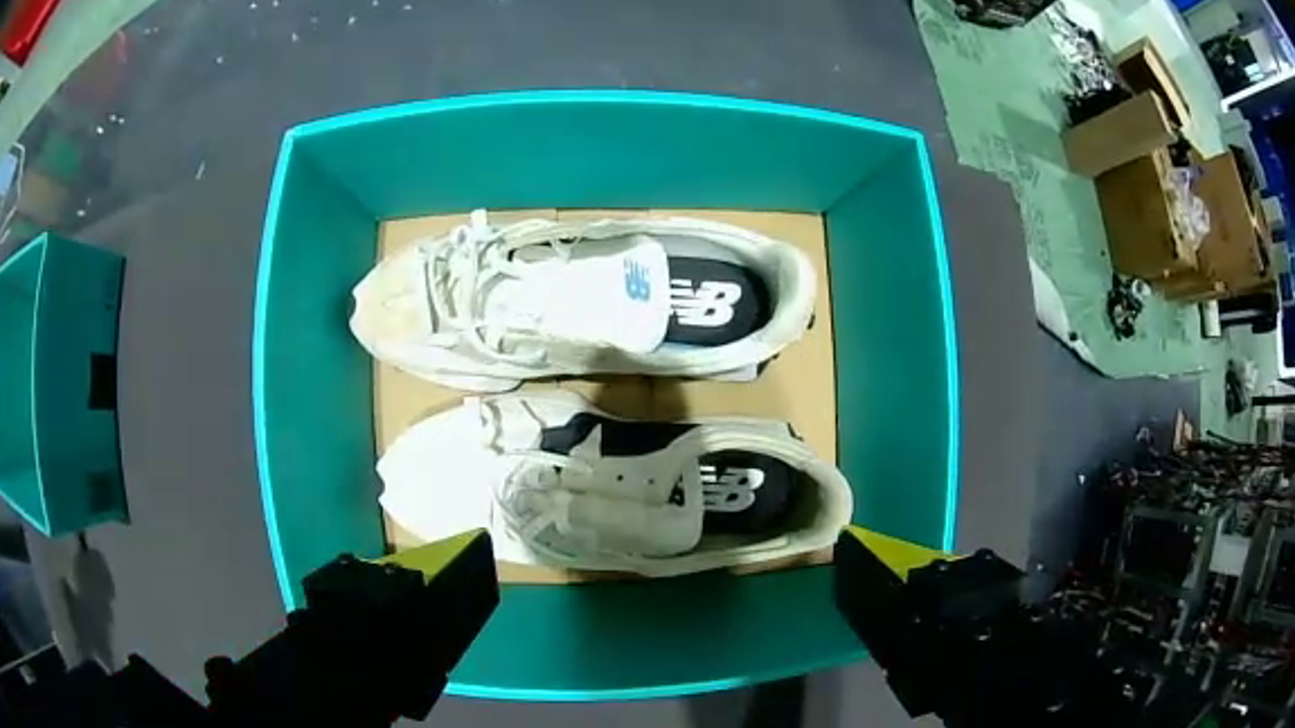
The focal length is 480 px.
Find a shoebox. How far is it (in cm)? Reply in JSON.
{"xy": [793, 393], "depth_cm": 35.4}
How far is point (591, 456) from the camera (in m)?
0.243
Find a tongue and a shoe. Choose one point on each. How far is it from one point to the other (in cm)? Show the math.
Tongue: at (602, 296), depth: about 25.2 cm
Shoe: at (577, 487), depth: about 23.9 cm
Gap across the image: about 10.1 cm
Depth gap = 25.2 - 23.9 = 1.3 cm
Straight-line distance = sqrt(gap across the image^2 + depth gap^2) = sqrt(10.1^2 + 1.3^2) = 10.2 cm
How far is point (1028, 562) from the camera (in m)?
1.269
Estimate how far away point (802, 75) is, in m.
1.201
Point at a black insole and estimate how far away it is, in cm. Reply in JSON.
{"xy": [717, 298], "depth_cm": 29.5}
